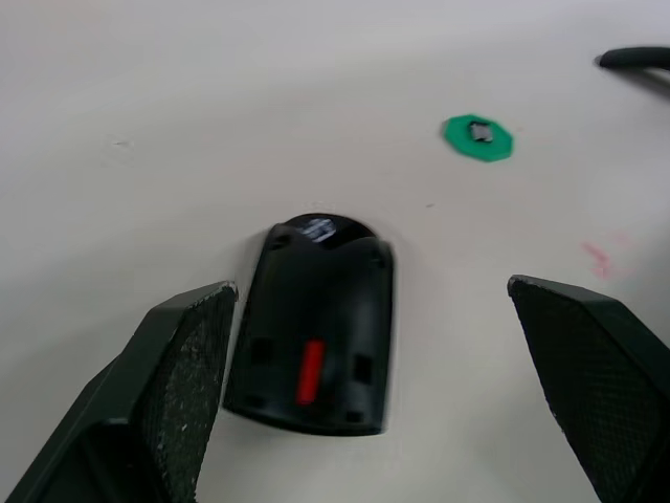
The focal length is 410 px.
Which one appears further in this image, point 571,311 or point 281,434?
point 281,434

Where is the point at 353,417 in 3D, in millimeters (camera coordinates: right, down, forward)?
(6, 58, 142)

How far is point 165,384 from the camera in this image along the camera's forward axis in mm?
63

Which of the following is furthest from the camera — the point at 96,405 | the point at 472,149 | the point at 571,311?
the point at 472,149

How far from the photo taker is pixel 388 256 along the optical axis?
7.29 inches

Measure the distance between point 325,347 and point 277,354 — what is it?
0.017 meters

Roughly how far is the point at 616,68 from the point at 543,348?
430 millimetres

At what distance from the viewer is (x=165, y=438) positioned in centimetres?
6.2

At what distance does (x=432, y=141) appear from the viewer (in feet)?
0.926

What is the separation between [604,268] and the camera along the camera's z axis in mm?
226

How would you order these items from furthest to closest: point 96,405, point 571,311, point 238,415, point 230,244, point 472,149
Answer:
1. point 472,149
2. point 230,244
3. point 238,415
4. point 571,311
5. point 96,405

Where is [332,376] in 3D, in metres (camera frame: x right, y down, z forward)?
(-0.001, 0.045, 0.146)

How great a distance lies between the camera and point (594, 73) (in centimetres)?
39.6

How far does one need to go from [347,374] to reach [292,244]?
0.210 ft

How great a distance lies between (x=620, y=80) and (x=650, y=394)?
444 mm

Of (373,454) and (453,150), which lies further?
(453,150)

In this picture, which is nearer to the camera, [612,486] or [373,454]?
[612,486]

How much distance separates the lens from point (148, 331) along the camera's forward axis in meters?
0.069

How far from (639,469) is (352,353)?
9.9cm

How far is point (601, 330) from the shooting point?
0.069 m

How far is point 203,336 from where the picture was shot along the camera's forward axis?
81mm

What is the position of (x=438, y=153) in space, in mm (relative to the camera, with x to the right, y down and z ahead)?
(69, -64, 274)
